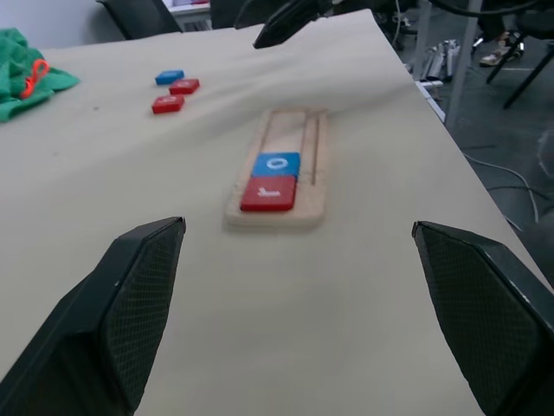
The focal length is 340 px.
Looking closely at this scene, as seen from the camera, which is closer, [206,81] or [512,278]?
[512,278]

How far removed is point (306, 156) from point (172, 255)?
0.544 ft

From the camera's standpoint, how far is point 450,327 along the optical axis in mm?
81

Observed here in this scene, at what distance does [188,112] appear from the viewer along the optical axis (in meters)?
0.353

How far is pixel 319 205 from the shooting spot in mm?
193

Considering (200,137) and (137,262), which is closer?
(137,262)

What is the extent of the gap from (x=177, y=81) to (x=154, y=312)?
386 mm

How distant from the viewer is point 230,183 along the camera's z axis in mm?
244

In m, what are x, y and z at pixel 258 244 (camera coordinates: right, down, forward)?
(-0.011, 0.020, 0.193)

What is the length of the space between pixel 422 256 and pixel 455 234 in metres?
0.018

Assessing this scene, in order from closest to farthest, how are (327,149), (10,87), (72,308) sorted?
(72,308), (327,149), (10,87)

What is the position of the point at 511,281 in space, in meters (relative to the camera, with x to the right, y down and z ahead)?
(0.043, 0.013, 0.063)

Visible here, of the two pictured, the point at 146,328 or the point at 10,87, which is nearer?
the point at 146,328

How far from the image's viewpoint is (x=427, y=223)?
3.88 inches

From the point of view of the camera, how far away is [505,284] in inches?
2.51

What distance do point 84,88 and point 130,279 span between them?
1.669 ft

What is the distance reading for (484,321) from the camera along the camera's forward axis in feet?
0.224

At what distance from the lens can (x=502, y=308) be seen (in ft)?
0.209

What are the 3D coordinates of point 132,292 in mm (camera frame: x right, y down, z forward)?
(-28, 16, 65)

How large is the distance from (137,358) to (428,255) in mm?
76

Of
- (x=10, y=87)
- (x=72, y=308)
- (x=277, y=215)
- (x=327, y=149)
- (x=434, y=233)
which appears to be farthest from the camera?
(x=10, y=87)

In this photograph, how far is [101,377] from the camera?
5.9 centimetres
